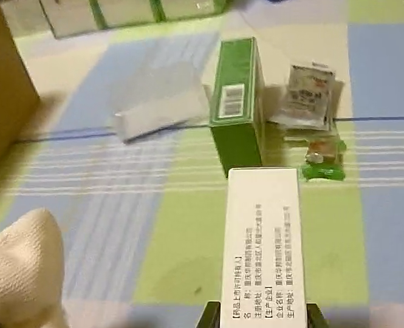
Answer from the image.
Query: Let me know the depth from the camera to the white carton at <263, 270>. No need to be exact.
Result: Its depth is about 5 inches.
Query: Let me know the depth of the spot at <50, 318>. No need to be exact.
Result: Its depth is about 8 inches.
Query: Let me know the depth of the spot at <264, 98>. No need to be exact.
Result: Its depth is about 16 inches.
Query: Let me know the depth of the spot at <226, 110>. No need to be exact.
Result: Its depth is about 13 inches.
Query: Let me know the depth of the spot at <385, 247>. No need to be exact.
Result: Its depth is about 11 inches.
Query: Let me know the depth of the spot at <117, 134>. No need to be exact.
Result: Its depth is about 17 inches.
